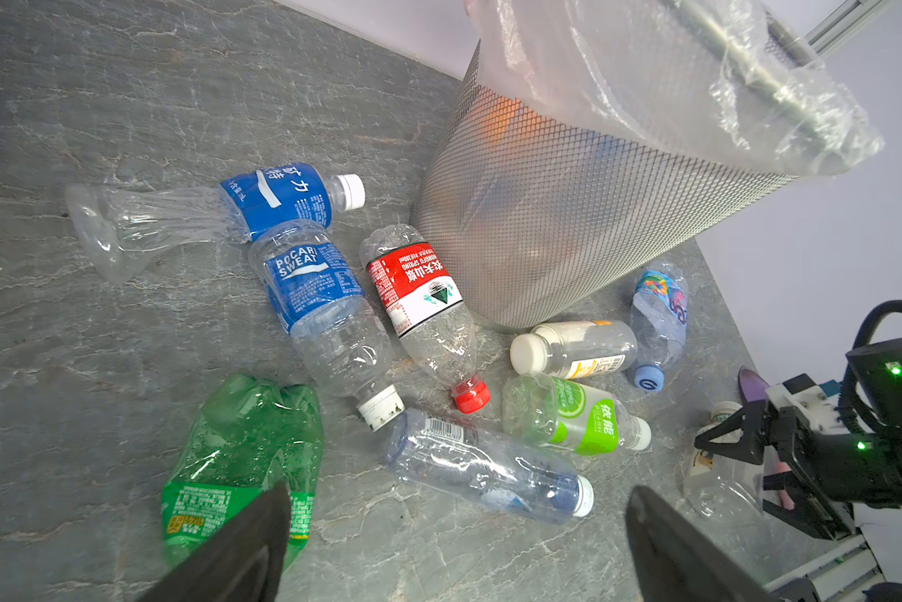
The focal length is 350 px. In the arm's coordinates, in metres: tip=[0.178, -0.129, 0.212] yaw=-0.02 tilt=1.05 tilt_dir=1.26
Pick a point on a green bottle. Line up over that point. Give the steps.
Green bottle: at (255, 442)
Going straight down, the gripper lands at: (316, 522)
Error right in the picture ≈ -0.051 m
Error up in the picture ≈ 0.041 m
Picture right, in the arm's axes = (cos(yaw), sin(yaw)) = (cos(-0.02), sin(-0.02)) = (1.000, -0.020)
Picture up, in the arm's axes = (-sin(yaw), cos(yaw)) = (0.020, 1.000)
Move = error right × picture right + error up × picture up = -0.051 × (1.000, -0.020) + 0.041 × (0.020, 1.000) = (-0.050, 0.042) m
Goal = tip + move = (0.178, -0.129) + (-0.050, 0.042) = (0.128, -0.087) m
Length of the move = √((-0.050)² + 0.042²) = 0.065 m
Lined up before moving (within 0.02 m)? 0.065 ≥ 0.02, so no
